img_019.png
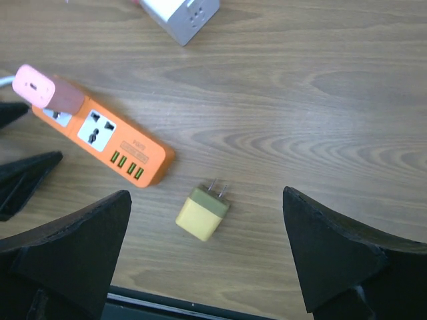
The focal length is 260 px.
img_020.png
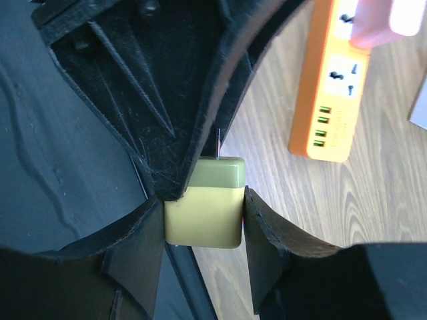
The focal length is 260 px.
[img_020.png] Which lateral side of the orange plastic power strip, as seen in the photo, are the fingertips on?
left
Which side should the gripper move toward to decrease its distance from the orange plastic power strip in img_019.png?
left
